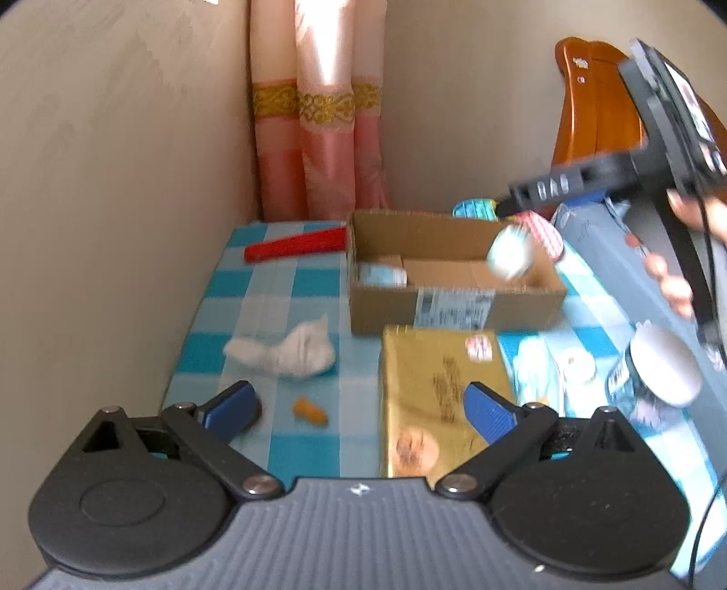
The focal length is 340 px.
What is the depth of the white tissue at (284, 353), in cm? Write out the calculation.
True span ≈ 7.9 cm
Edge pixels: (242, 364), (331, 342)
Span in pixels = √((331 − 242)² + (364 − 342)²) = 92 px
Distance = focal length × true span / span in pixels = 340 × 7.9 / 92 = 29.2 cm
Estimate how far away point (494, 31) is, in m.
0.77
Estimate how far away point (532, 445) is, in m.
0.07
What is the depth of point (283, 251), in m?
0.43
